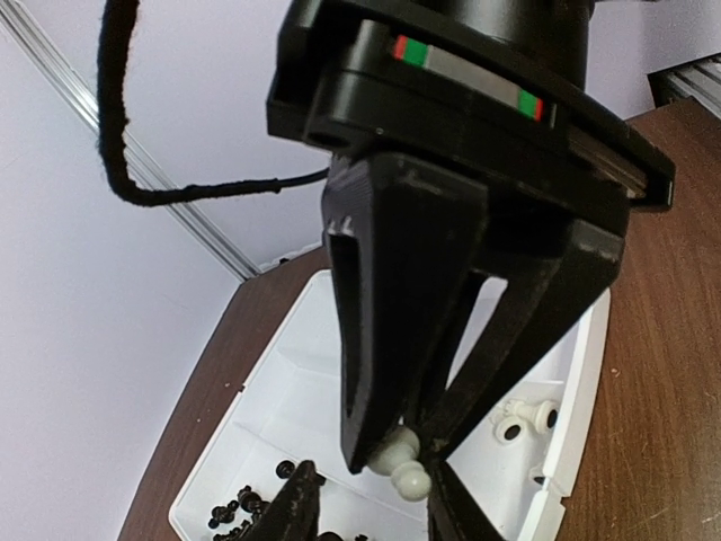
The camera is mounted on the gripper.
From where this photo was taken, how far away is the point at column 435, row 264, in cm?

Around 6.4 centimeters.

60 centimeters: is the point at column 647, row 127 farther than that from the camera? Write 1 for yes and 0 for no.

0

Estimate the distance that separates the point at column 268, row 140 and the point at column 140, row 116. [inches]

Around 9.5 inches.

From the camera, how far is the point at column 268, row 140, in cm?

Around 49.4 centimeters.

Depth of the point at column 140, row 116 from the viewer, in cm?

Around 49.9 centimeters.

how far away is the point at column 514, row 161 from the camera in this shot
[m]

Around 0.061 meters.

